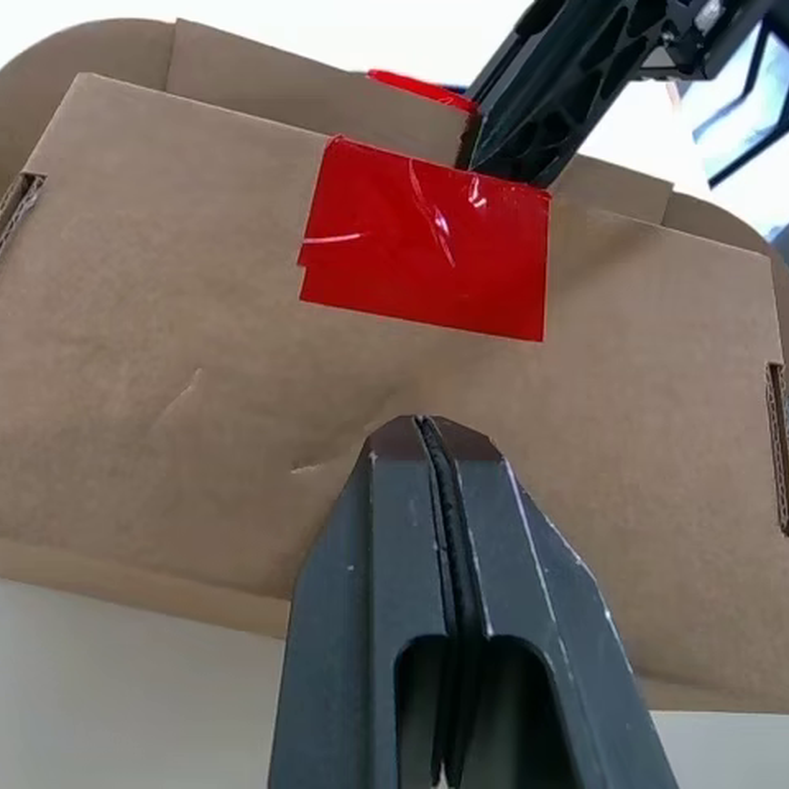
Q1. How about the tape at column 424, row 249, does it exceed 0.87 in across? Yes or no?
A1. Yes

